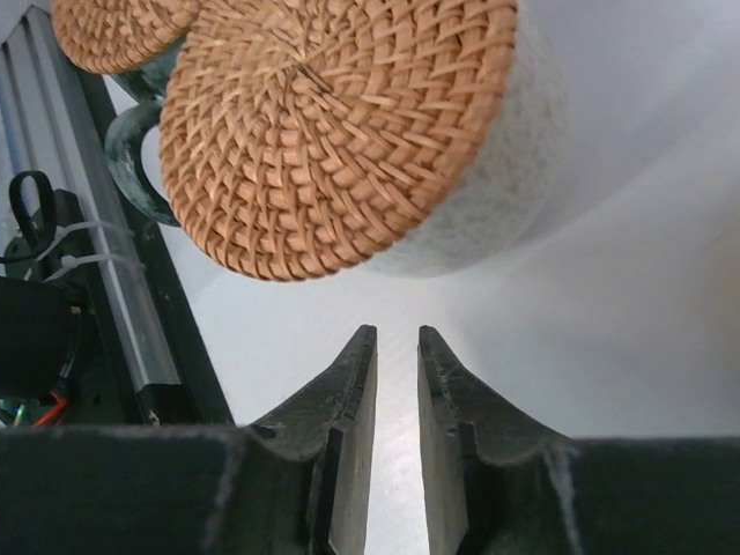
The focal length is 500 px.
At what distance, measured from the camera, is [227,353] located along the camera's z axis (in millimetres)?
238

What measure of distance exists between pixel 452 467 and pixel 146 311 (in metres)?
0.262

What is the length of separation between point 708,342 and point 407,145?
111 millimetres

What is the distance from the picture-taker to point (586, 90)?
0.570 ft

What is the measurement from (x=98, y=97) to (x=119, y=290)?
161mm

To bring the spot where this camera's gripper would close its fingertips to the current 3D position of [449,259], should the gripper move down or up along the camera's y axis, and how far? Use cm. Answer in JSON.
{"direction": "up", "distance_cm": 2.2}

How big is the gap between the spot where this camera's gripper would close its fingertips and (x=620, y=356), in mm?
70

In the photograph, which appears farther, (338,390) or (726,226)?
(726,226)

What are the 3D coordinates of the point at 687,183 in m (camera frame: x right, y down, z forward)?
(0.101, -0.030, 0.151)

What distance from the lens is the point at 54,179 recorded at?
34.8cm

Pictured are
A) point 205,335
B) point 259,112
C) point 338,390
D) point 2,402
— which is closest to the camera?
point 338,390

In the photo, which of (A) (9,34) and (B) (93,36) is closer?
(B) (93,36)

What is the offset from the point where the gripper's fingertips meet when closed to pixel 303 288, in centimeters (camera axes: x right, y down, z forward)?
(-3.7, -1.2, 7.3)

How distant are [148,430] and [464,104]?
8.0 centimetres

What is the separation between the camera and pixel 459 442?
0.066 m

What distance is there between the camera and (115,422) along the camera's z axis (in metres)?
0.254

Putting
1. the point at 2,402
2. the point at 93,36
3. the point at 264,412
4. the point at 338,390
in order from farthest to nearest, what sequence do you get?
the point at 2,402 → the point at 264,412 → the point at 93,36 → the point at 338,390

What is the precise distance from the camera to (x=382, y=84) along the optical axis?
0.104m

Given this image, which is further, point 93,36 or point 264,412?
point 264,412

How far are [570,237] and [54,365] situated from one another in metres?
0.256

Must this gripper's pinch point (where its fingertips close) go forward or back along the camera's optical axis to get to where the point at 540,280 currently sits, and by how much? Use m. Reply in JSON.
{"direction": "forward", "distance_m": 0.020}

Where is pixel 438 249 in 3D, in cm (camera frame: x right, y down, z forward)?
(1.9, -0.8, 13.9)

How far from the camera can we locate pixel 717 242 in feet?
0.470

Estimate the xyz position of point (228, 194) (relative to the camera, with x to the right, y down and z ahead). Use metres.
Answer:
(-0.033, -0.020, 0.120)

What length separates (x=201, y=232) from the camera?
0.123m

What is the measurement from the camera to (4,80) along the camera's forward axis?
1.407ft

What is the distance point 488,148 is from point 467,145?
0.025 metres
